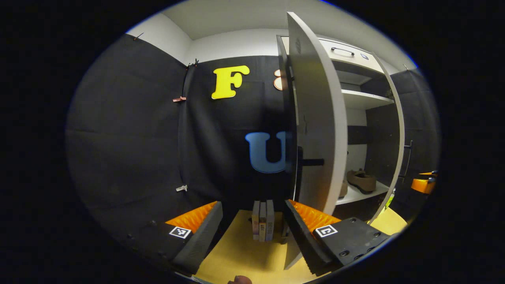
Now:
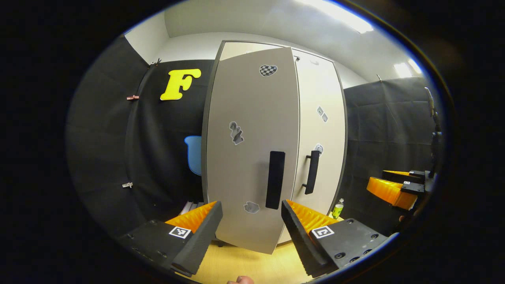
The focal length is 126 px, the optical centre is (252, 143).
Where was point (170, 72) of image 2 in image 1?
[215, 71]
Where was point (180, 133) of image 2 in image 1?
[239, 131]
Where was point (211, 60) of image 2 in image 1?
[255, 56]
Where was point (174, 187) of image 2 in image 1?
[234, 187]
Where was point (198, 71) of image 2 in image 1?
[245, 67]
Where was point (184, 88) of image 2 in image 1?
[236, 85]
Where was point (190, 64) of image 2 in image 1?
[234, 62]
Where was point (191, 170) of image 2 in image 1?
[255, 169]
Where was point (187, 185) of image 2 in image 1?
[249, 184]
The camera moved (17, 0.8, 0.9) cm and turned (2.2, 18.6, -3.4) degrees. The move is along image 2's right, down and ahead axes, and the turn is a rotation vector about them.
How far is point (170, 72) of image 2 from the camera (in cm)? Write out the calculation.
Match in image 1: (215, 71)
Lens distortion: too large to triangulate
Estimated depth ~ 77.0 cm
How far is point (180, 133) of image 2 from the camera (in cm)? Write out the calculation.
Match in image 1: (239, 131)
Lens distortion: too large to triangulate
Estimated depth ~ 83.7 cm
